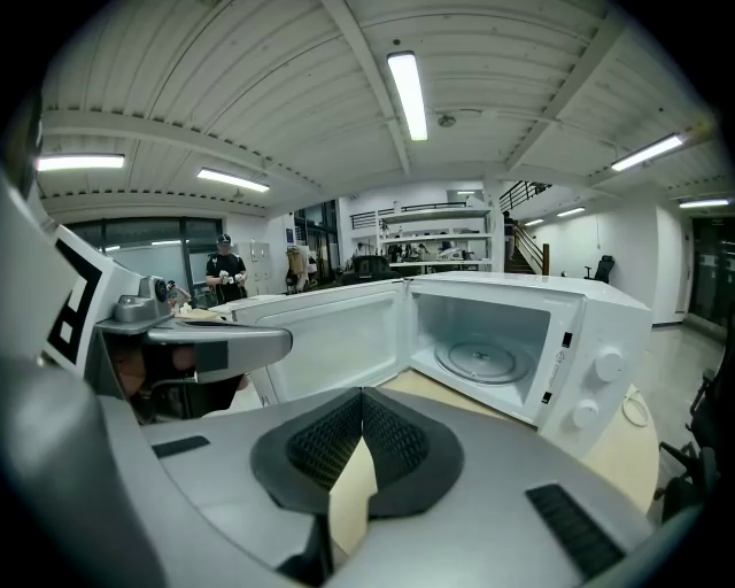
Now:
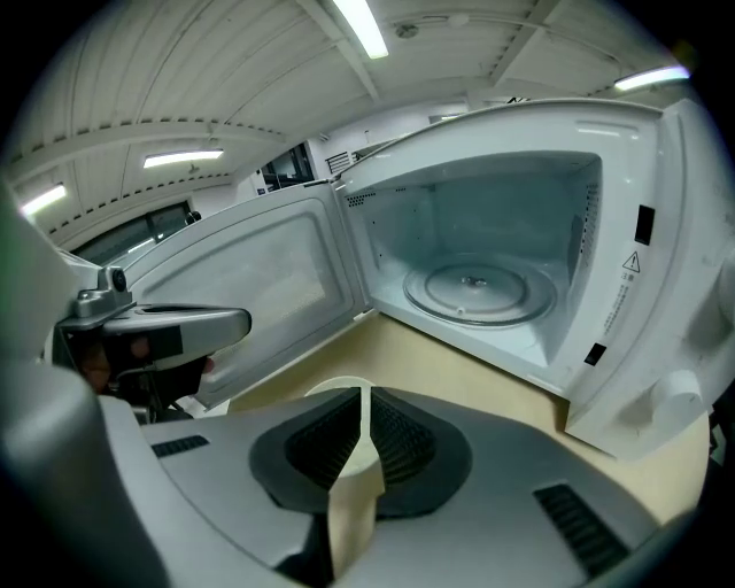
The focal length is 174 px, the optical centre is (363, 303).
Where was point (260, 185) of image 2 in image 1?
[289, 225]
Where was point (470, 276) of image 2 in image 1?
[479, 352]
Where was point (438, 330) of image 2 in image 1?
[456, 384]
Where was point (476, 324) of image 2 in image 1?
[481, 382]
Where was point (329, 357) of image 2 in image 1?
hidden
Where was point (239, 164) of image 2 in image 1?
[277, 202]
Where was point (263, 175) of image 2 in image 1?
[294, 217]
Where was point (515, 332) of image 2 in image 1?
[505, 388]
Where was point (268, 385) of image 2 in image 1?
hidden
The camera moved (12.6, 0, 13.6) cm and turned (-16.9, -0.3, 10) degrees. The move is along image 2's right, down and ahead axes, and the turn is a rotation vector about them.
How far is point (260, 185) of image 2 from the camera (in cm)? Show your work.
Same point in image 1: (289, 225)
Lens distortion: too large to triangulate
Estimated depth ≈ 370.4 cm
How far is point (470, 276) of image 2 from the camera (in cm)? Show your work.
Same point in image 1: (479, 352)
Lens distortion: too large to triangulate
Estimated depth ≈ 29.0 cm
